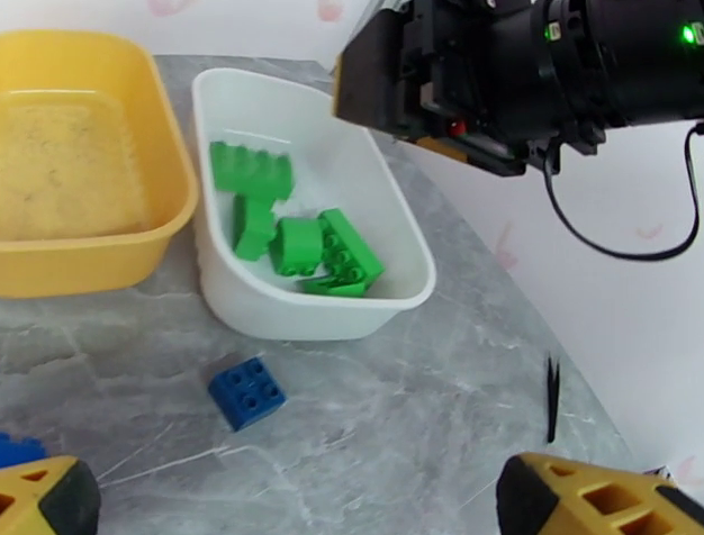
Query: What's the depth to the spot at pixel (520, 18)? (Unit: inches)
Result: 6.3 inches.
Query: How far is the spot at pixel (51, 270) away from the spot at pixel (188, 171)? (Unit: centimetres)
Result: 10.3 centimetres.
